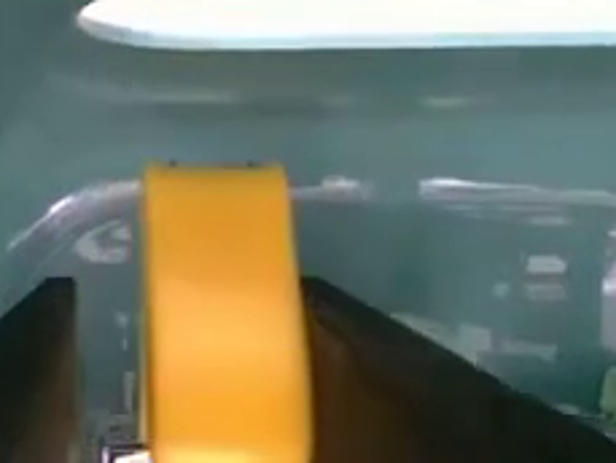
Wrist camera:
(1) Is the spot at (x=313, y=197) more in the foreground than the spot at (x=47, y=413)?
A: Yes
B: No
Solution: B
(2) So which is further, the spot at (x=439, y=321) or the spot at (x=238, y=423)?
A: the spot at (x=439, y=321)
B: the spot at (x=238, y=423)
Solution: A
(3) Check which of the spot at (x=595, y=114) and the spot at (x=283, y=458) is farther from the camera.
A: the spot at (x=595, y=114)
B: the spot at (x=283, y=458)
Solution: A
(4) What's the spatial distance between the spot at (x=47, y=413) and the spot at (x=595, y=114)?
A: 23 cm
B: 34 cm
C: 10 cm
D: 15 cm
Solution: C
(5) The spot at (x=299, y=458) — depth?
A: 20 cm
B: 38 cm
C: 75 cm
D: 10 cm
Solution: D
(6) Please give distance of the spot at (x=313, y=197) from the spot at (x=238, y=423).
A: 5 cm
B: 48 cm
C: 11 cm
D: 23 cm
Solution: A
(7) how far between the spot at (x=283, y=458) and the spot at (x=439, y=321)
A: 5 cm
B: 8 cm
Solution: A
